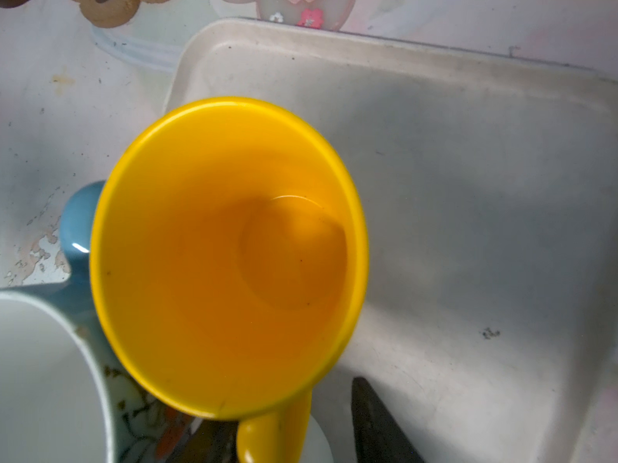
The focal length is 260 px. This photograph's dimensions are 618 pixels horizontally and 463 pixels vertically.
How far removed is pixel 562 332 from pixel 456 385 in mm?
59

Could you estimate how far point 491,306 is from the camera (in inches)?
5.84

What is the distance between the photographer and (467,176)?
15.5cm

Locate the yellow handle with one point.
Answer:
(274, 436)

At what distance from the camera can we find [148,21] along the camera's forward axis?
0.202 meters

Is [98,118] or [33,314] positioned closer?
[33,314]

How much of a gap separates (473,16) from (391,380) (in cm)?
20.3

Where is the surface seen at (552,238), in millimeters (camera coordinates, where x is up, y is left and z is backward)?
(-4, -128, -147)

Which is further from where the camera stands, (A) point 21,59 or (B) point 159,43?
(A) point 21,59

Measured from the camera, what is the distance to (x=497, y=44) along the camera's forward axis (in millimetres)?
161

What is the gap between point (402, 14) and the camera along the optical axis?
170 mm

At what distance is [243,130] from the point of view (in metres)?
0.076

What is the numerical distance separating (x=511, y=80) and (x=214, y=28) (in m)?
0.190

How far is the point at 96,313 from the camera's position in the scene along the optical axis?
76 millimetres

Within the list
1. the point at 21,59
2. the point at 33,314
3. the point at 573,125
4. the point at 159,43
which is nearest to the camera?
the point at 33,314

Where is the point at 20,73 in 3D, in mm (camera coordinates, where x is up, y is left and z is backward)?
(130, 253, -221)

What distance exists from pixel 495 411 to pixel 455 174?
0.122 m

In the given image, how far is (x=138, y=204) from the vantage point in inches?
2.92
